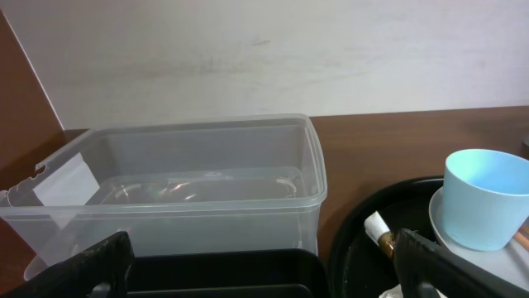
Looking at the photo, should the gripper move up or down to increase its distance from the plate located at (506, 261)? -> up
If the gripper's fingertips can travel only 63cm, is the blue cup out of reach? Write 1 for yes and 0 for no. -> 0
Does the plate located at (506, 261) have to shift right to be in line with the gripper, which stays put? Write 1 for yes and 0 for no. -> 0
